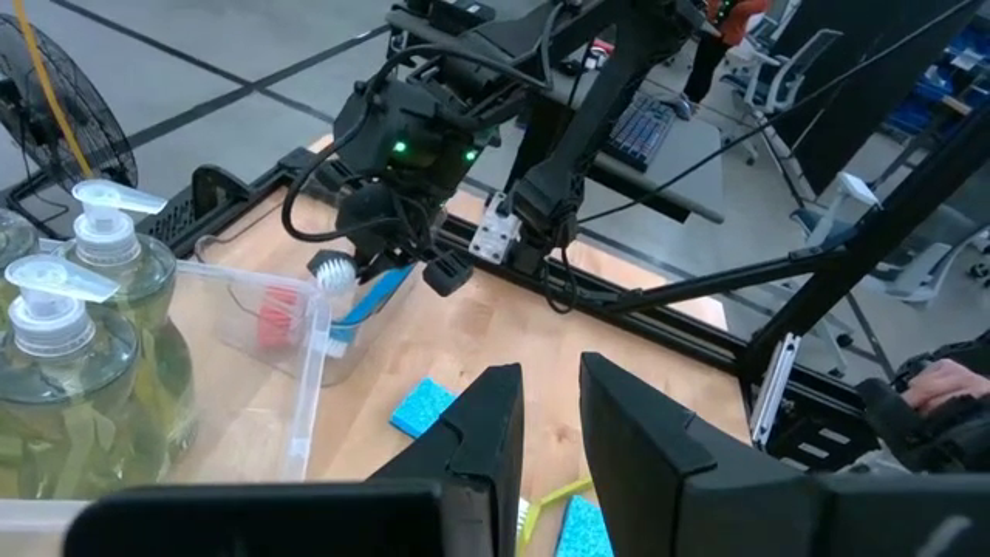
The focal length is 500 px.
**If I tell someone to run a cable straight from the camera to one object, which needs more cable, the blue sponge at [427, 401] or the soap bottle at [95, 451]?**
the blue sponge

**If the blue sponge were turned to face the soap bottle at [95, 451], would it be facing to the left or right in the photo?**
left

**Which way, right or left in the camera's view, would the blue sponge move if kicked on the side turned away from the soap bottle at [95, 451]?**
left

**Stretching a string straight from the camera to each, which of the blue sponge or the soap bottle at [95, 451] needs less string?**
the soap bottle

